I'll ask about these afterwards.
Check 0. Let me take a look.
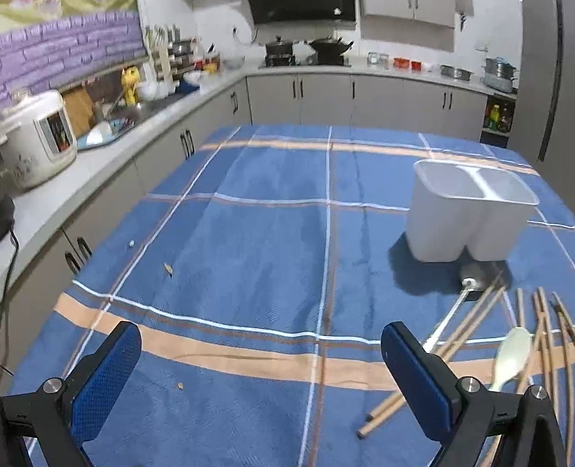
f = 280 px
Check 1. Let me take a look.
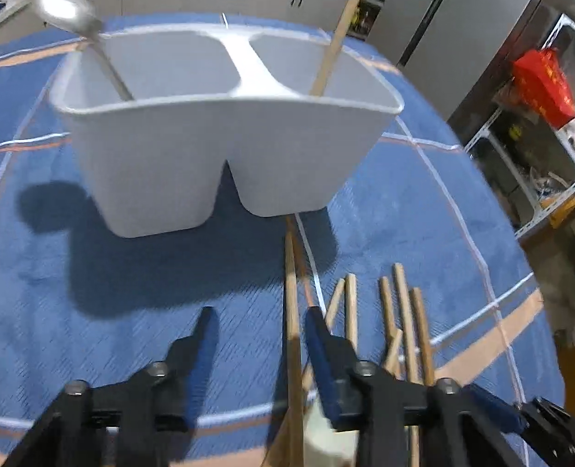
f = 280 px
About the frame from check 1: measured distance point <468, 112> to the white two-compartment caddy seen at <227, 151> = 61.7 inches
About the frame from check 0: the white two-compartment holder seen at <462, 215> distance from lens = 9.8 inches
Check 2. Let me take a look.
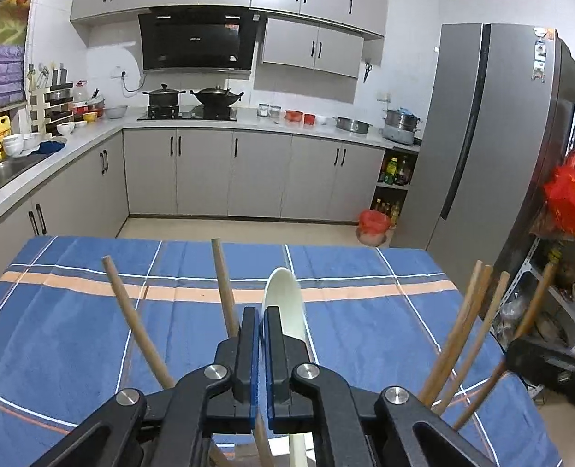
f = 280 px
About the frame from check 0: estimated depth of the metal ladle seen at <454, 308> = 9.6 inches
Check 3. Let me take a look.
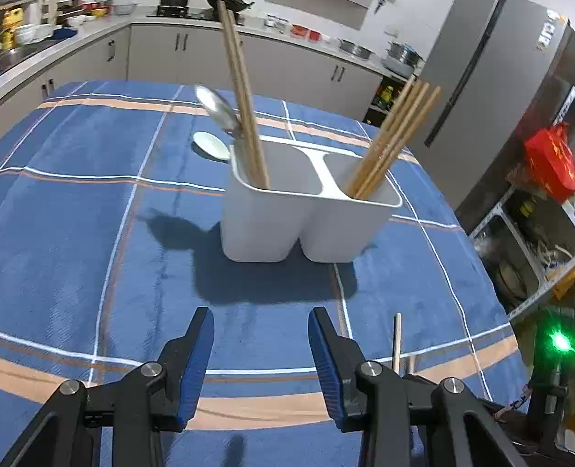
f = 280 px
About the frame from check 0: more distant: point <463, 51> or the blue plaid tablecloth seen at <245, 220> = point <463, 51>
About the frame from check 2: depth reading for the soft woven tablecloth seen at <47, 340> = 9.1 inches
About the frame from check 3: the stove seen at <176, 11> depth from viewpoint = 60.9 inches
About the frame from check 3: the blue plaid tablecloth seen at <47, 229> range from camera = 8.1 inches
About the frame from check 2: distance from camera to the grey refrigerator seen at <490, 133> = 45.2 inches
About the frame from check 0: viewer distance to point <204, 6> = 77.8 inches
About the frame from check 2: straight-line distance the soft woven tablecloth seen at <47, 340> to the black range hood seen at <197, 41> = 88.1 inches
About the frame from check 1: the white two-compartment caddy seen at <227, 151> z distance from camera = 4.4 inches
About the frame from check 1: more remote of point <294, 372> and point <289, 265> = point <289, 265>
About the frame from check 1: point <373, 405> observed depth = 2.5 inches
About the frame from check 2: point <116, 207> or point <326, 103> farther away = point <326, 103>
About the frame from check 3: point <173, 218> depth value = 10.7 inches
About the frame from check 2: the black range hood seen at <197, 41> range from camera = 68.2 inches
